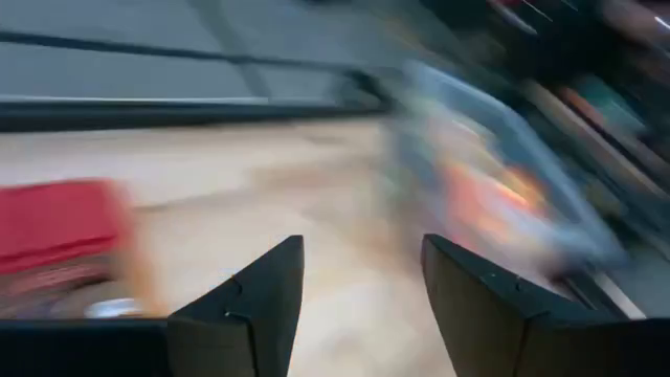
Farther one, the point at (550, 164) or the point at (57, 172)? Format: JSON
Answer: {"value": "point at (550, 164)"}
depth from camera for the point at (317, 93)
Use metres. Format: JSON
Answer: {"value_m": 2.311}
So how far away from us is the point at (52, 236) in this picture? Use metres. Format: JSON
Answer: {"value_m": 0.167}
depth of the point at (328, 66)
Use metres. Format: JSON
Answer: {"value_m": 2.630}
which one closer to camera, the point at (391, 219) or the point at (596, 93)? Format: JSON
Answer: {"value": "point at (391, 219)"}
